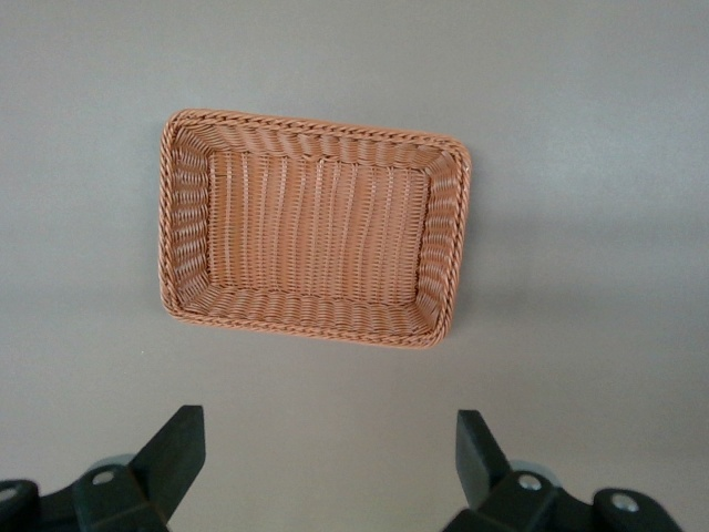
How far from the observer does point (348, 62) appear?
1.675 feet

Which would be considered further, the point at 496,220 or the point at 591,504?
the point at 496,220

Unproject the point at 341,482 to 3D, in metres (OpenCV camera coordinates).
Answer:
(-0.023, 0.303, 0.612)

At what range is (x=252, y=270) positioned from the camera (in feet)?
1.817

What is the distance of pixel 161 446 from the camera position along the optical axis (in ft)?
0.393

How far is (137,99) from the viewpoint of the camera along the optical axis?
0.522 meters

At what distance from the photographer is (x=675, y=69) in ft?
1.657

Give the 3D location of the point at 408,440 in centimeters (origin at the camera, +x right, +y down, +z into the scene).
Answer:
(7.0, 23.7, 59.8)

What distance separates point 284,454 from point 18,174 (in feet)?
1.667

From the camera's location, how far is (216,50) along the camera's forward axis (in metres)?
0.511

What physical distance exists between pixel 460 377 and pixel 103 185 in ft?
1.732

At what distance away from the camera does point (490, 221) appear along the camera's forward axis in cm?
54.2

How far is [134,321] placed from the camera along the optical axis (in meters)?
0.575

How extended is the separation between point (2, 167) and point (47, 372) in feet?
0.910

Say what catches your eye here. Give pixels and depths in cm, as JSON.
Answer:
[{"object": "basket", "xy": [310, 321], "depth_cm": 51.9}]

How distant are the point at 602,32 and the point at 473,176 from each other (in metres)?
0.219

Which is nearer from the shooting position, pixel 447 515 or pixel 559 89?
pixel 559 89

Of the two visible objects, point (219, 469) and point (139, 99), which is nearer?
point (139, 99)
